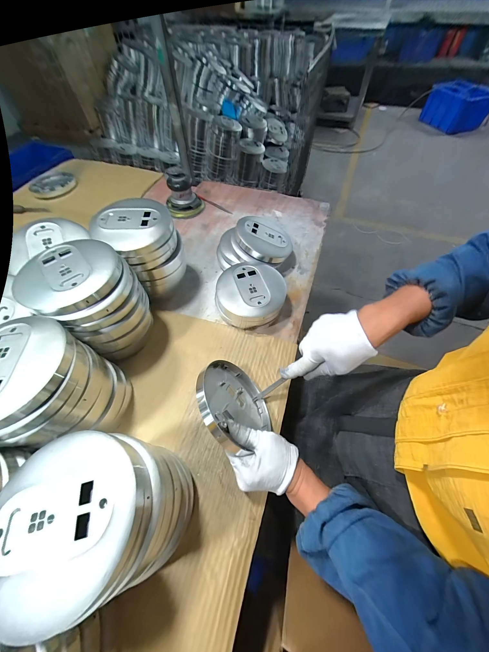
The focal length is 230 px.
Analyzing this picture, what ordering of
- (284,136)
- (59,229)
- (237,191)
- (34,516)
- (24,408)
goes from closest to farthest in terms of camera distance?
(34,516)
(24,408)
(59,229)
(237,191)
(284,136)

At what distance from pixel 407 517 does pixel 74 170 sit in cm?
117.8

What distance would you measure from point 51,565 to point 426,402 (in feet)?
1.193

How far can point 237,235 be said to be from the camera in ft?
1.660

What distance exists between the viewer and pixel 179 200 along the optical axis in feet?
2.132

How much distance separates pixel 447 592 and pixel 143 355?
0.474m

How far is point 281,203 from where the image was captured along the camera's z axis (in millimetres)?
704

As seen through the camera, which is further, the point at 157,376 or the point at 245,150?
the point at 245,150

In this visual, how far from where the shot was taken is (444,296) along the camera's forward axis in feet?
0.926

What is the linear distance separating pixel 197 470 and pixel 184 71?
1644 mm

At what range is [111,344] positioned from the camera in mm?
376

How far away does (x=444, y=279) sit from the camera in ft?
0.937

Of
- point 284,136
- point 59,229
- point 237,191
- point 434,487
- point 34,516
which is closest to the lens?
point 34,516

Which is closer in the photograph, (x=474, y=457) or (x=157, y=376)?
(x=474, y=457)

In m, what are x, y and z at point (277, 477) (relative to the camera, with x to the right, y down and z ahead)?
(0.041, 0.187, 0.288)

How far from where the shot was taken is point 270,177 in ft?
3.688

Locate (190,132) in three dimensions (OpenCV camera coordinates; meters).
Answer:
(-0.243, -0.871, 1.051)

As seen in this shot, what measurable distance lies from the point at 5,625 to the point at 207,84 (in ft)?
5.508

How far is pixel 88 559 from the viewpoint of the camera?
6.99 inches

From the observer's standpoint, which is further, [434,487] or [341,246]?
[341,246]

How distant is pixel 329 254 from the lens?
1482mm

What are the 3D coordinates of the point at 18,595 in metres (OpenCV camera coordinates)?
(-0.166, 0.198, 0.171)

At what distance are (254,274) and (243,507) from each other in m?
0.379
